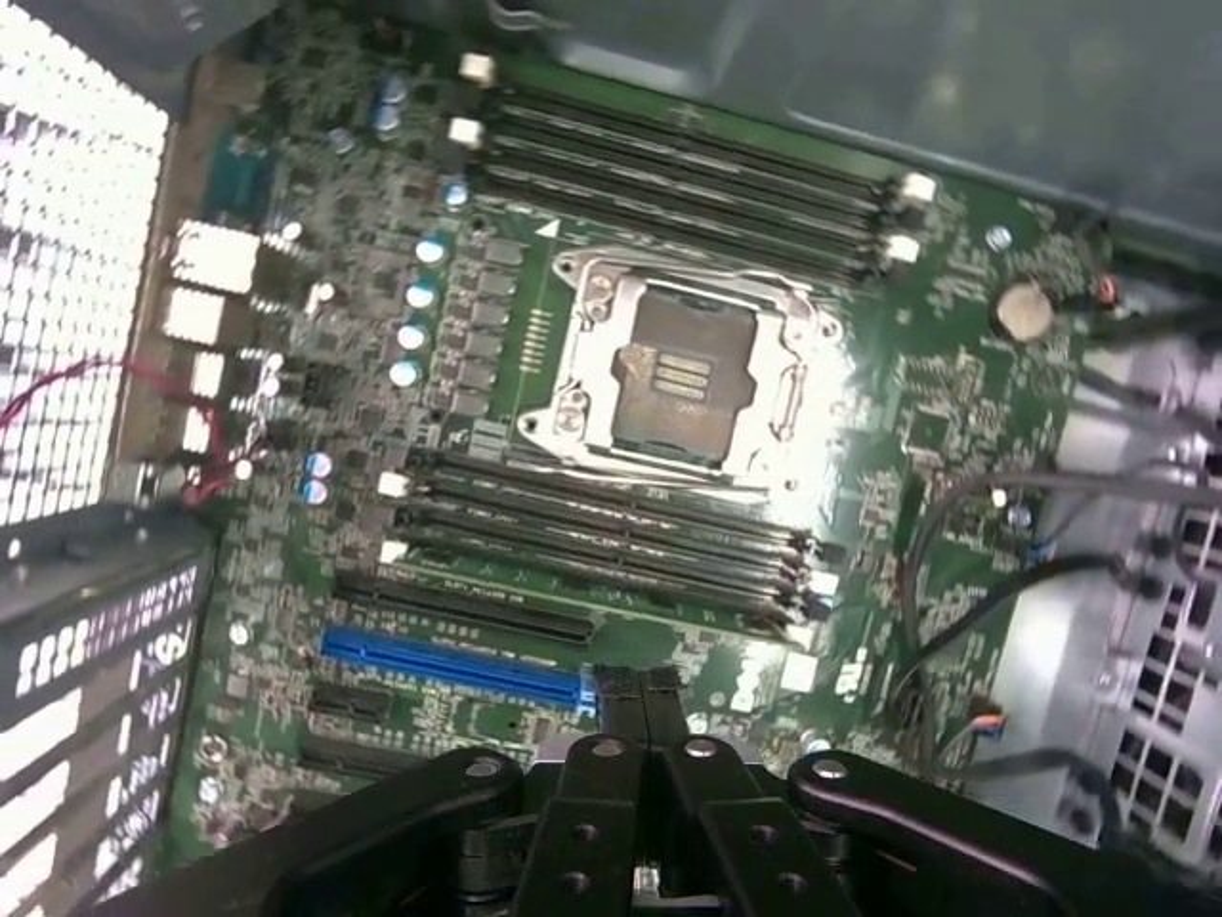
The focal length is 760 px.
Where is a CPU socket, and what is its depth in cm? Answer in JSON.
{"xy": [684, 383], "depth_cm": 25.9}
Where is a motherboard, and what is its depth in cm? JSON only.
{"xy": [617, 373], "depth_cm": 25.6}
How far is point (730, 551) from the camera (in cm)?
26.6
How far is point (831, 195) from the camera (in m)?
0.257
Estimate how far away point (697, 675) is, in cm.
27.1
